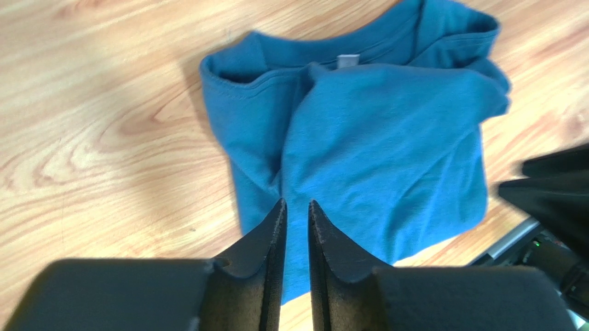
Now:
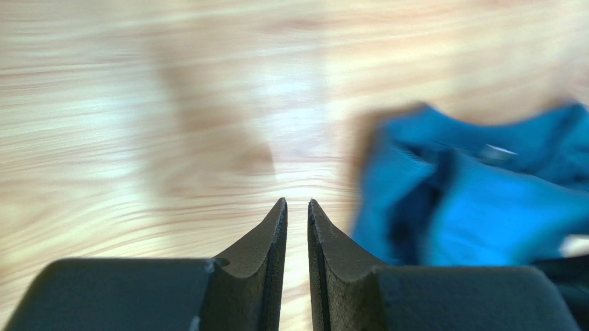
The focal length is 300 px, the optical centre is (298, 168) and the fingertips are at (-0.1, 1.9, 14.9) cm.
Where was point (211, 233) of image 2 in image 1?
[98, 210]
